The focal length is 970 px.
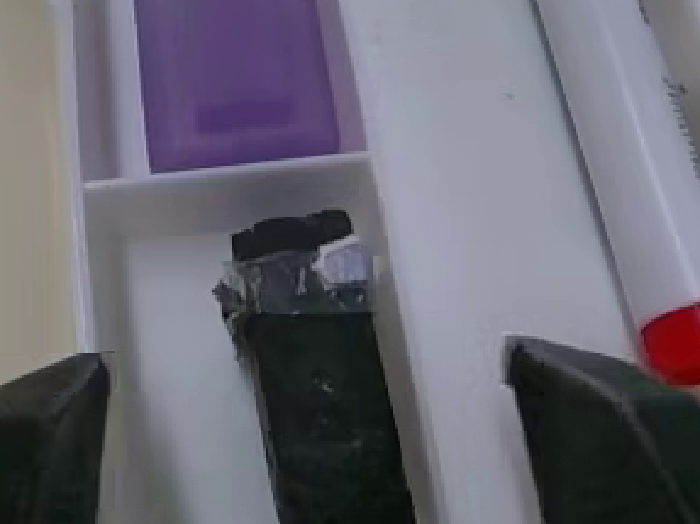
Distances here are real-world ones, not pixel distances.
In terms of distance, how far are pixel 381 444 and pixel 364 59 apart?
0.066 m

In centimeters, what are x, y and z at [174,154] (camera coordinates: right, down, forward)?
(-2.5, -1.5, 13.2)

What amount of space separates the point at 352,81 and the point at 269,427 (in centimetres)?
5.6

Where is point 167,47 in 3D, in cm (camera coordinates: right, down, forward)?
(-2.7, -3.1, 13.6)

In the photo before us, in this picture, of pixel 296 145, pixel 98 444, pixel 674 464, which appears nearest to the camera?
pixel 674 464

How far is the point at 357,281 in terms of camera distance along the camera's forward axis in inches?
4.95

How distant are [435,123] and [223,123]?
0.120ft

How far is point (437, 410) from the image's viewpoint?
0.135 metres

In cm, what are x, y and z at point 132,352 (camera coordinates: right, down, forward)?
(-3.1, 1.3, 13.3)

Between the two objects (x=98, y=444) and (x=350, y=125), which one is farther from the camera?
(x=350, y=125)

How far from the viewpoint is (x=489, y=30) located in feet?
0.523

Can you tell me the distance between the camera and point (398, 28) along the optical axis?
0.518 ft

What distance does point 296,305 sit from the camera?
123 mm

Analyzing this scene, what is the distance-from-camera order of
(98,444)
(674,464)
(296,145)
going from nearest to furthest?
(674,464), (98,444), (296,145)

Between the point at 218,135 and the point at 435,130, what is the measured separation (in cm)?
3.7

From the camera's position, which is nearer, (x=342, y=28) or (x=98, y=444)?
(x=98, y=444)

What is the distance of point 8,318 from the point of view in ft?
0.450

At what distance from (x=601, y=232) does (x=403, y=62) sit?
0.132ft

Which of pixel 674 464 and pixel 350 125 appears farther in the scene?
pixel 350 125

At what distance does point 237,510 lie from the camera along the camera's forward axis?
126mm

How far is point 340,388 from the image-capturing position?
0.120 meters

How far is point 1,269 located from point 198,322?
0.032 metres

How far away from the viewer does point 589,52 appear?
150 mm
